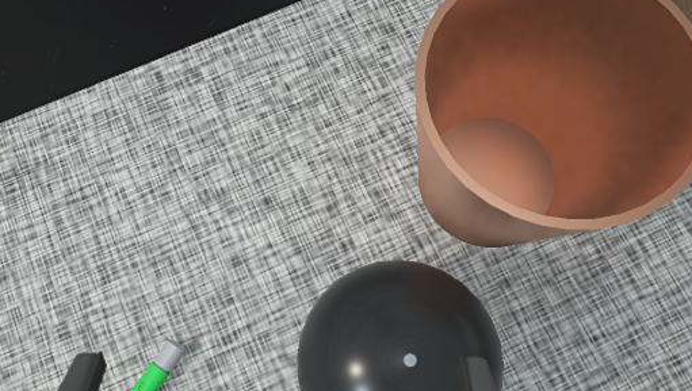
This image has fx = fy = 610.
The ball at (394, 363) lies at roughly 188 mm from the camera.
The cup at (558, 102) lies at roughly 257 mm from the camera.
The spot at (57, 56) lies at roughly 1103 mm from the camera.
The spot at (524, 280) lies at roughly 269 mm from the camera.
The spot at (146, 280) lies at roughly 267 mm from the camera.
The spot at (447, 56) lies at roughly 220 mm from the camera.
